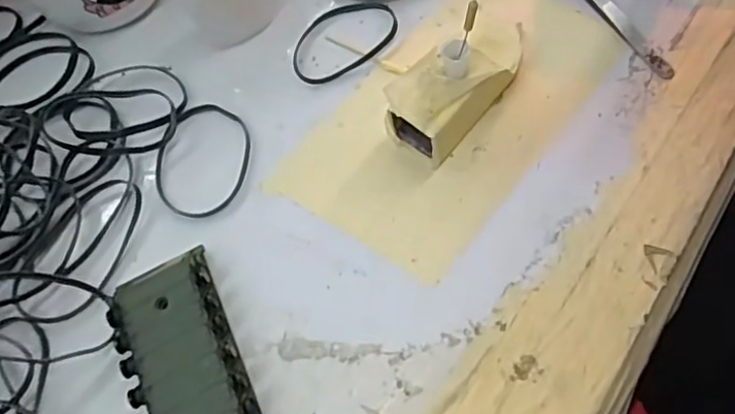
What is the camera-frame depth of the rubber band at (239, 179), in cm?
32.1
